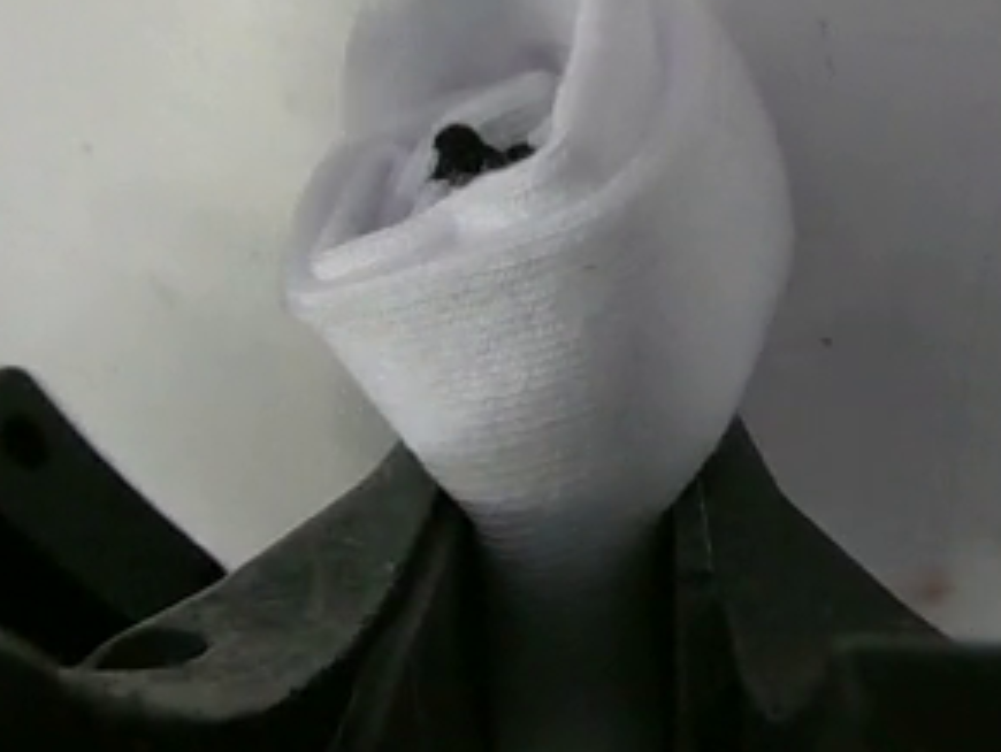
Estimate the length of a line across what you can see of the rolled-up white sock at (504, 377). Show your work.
Actual size: about 3.2 cm
Opposite edges: (323, 336), (723, 428)
Apparent size = sqrt((723 - 323)^2 + (428 - 336)^2) = 410 px
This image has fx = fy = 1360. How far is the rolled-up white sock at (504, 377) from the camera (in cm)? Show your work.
Distance from the camera = focal length * actual size / apparent size = 1360 * 3.2 / 410 = 10.6 cm
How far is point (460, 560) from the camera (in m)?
0.091
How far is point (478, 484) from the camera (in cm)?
10.4
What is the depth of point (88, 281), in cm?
27.9
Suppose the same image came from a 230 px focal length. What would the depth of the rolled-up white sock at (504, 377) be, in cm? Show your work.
Distance from the camera = focal length * actual size / apparent size = 230 * 3.2 / 410 = 1.8 cm
